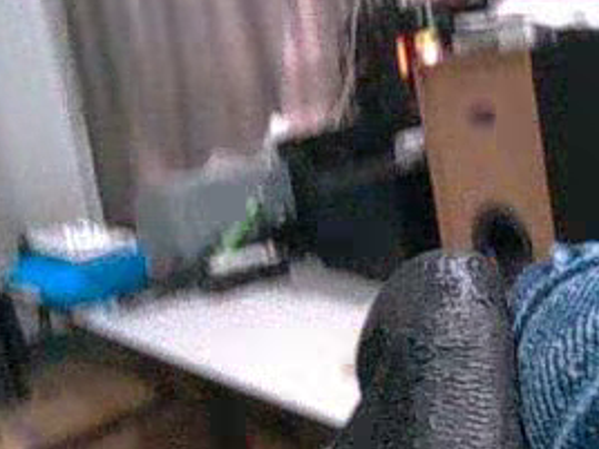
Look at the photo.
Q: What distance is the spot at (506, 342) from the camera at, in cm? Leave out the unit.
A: 7.4
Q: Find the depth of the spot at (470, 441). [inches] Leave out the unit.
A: 2.4
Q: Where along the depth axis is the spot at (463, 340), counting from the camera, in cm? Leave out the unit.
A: 7.2
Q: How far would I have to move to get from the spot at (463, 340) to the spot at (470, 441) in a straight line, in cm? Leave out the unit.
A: 1.2
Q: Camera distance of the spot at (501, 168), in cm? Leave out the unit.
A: 105.0
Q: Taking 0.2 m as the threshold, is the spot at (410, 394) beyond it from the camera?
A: No.
